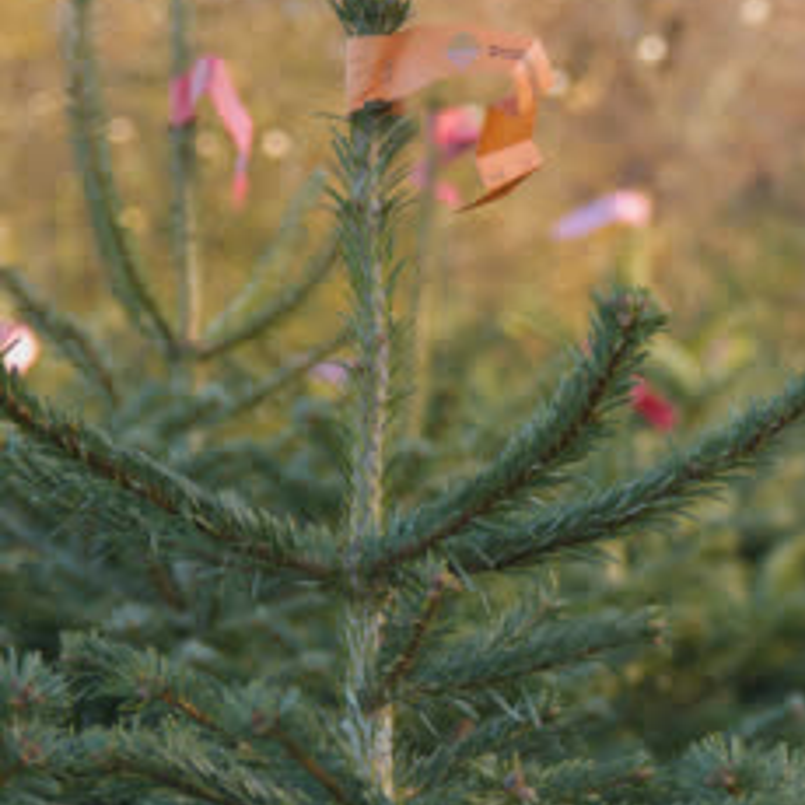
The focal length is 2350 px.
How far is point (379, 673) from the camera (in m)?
1.047
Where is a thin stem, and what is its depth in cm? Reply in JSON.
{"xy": [369, 516], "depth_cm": 106.2}
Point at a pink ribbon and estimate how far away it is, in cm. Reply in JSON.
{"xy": [222, 103], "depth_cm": 137.2}
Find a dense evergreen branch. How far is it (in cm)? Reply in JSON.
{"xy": [537, 435], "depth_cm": 96.8}
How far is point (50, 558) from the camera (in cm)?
156.4
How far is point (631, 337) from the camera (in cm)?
92.6
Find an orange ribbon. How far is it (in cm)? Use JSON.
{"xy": [453, 61], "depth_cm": 101.1}
